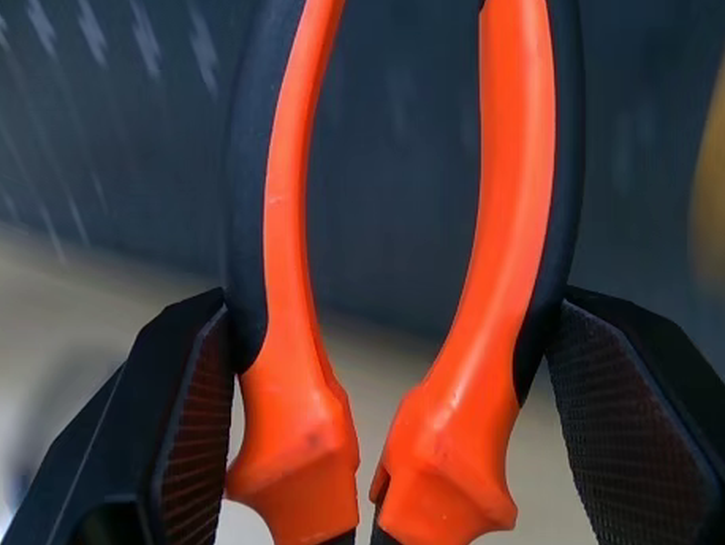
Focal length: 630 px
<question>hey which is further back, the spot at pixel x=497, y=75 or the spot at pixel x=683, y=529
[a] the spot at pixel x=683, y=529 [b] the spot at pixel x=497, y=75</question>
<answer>b</answer>
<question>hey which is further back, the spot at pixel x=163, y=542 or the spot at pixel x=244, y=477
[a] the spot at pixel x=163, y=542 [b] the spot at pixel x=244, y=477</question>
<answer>b</answer>
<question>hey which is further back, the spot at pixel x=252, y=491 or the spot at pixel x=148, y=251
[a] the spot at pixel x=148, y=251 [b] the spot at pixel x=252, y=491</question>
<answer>a</answer>
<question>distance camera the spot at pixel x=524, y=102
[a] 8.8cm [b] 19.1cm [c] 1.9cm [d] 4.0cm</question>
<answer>a</answer>
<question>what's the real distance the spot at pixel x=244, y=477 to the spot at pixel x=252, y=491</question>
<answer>0.2cm</answer>
